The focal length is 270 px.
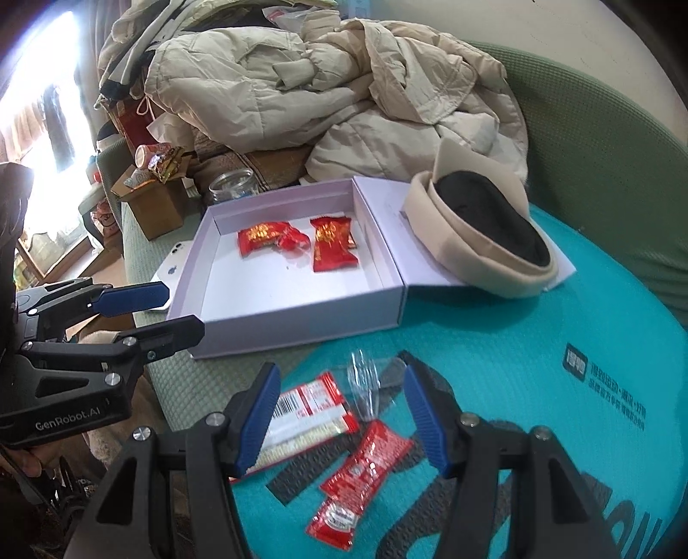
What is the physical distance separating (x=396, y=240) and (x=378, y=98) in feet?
0.964

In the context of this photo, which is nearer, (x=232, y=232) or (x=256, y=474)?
(x=256, y=474)

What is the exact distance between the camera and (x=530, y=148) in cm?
36.2

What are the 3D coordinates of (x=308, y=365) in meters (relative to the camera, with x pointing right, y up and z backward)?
(-0.031, -0.064, -0.241)

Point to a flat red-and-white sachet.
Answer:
[308, 413]

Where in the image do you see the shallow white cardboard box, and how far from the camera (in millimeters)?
(297,318), 224 millimeters

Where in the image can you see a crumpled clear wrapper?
(363, 380)

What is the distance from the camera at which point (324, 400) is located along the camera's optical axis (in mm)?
206

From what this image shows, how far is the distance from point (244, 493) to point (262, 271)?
0.253 metres

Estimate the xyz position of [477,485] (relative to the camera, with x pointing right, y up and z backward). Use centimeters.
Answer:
(3.3, -4.6, -4.6)

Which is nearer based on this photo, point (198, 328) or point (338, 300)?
point (198, 328)

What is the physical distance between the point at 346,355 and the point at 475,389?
12.6cm

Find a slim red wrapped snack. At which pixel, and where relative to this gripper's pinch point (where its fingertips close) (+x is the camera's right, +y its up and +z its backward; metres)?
(366,466), offset (0.017, -0.088, -0.037)

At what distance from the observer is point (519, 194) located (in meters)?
0.300

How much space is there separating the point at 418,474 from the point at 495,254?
0.193 m

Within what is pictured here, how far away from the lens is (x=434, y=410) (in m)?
0.081

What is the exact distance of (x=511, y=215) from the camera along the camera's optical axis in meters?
0.235

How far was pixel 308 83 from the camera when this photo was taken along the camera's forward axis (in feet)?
1.097

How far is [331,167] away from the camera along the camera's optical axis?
1.313 ft

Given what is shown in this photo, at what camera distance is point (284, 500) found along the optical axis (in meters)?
0.158

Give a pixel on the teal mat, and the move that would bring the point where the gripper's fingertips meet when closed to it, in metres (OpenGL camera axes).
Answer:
[516, 366], offset (0.172, -0.032, -0.085)

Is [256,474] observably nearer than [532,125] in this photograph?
Yes
